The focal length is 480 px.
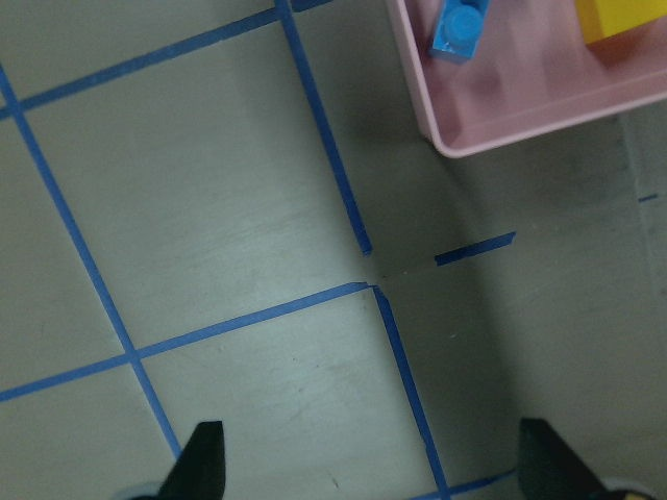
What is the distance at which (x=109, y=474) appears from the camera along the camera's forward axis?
48.9 centimetres

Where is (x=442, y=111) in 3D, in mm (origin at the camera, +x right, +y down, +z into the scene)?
(88, -116, 406)

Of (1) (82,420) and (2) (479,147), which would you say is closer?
(2) (479,147)

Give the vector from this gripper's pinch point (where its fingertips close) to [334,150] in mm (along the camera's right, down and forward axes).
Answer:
(-15, -143, 253)

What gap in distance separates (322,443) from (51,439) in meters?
0.271

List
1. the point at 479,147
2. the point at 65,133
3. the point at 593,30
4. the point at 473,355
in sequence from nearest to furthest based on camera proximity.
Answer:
the point at 479,147
the point at 593,30
the point at 65,133
the point at 473,355

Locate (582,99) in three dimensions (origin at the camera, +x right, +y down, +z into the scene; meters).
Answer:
(0.204, -0.125, 0.402)

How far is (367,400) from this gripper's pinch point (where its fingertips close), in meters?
0.322

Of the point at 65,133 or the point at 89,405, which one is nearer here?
the point at 65,133

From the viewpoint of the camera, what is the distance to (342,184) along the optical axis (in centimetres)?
42.0

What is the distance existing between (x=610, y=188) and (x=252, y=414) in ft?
1.282

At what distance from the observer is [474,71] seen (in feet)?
1.307

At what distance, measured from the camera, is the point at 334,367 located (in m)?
0.461

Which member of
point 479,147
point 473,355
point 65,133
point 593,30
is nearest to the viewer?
point 479,147

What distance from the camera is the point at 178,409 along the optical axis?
47.2cm

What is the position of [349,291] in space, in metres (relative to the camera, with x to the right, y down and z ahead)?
(0.011, 0.039, 0.443)

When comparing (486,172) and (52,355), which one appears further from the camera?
(52,355)

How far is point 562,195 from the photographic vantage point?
0.422 metres

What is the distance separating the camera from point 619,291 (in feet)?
1.453

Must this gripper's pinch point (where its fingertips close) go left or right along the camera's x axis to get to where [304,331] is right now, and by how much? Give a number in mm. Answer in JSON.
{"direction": "left", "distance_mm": 43}

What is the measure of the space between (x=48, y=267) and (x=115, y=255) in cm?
6.3

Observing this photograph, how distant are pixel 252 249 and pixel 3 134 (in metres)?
0.233

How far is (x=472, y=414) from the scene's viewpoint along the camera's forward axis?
0.472 meters

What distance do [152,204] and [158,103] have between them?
0.087 metres

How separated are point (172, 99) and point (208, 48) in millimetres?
52

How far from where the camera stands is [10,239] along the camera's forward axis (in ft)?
1.421

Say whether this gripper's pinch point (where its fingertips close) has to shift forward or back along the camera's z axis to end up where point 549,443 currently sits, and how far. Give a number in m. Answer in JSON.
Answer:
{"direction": "back", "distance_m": 0.033}
